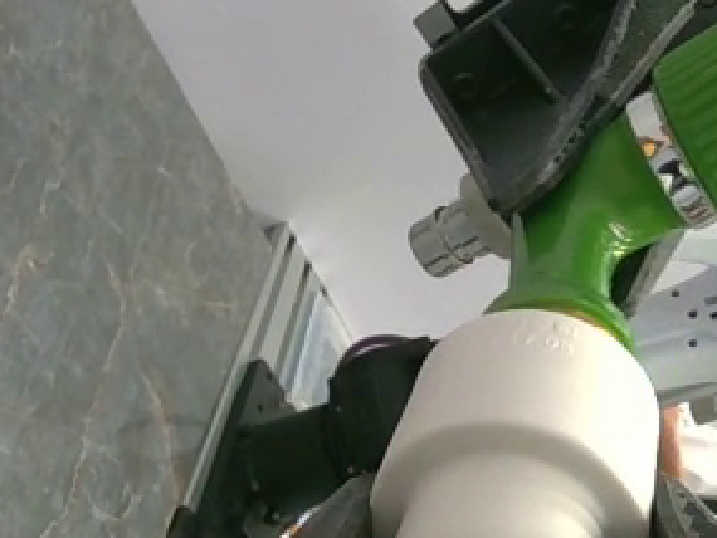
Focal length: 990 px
lens-to-pixel (x=330, y=451) distance: 0.61 metres.
pixel (x=89, y=245) depth value: 0.59 metres.
pixel (x=293, y=488) observed depth: 0.62 metres.
pixel (x=431, y=426) distance from pixel (x=330, y=451): 0.50 metres.
pixel (x=335, y=406) depth value: 0.62 metres.
depth margin pixel (x=74, y=16) over pixel (x=431, y=426): 0.57 metres.
camera depth of pixel (x=124, y=343): 0.59 metres.
